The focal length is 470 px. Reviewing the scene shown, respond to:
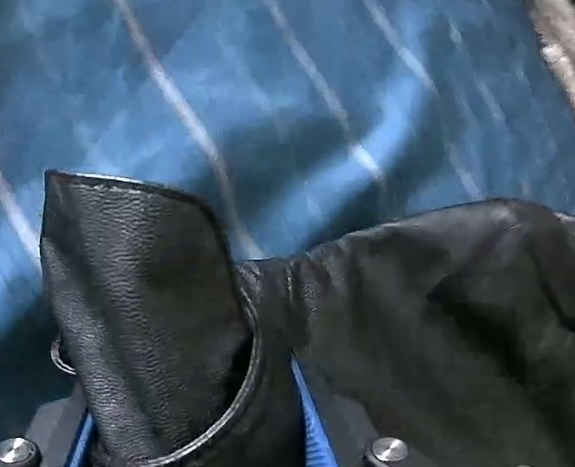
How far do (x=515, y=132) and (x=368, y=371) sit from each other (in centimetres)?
19.1

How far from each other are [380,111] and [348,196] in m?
0.046

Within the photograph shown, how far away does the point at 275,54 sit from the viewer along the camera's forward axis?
176 millimetres

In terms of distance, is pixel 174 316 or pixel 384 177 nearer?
pixel 174 316

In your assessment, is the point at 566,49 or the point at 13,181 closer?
the point at 13,181

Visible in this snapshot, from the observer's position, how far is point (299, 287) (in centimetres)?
14.9

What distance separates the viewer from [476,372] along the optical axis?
0.176 m

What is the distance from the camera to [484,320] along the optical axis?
0.177m

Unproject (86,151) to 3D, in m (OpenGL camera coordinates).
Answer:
(-0.060, 0.025, -0.133)

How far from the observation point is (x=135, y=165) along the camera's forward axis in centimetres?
14.1

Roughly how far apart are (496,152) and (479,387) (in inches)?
5.29

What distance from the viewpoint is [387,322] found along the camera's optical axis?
0.163 meters

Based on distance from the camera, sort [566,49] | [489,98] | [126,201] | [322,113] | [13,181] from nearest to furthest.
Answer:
[126,201] < [13,181] < [322,113] < [489,98] < [566,49]

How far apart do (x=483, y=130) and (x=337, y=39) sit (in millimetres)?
103

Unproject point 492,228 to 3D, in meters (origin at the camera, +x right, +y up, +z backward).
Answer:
(0.080, 0.002, -0.173)

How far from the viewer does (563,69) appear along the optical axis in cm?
34.2

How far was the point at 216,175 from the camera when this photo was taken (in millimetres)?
155
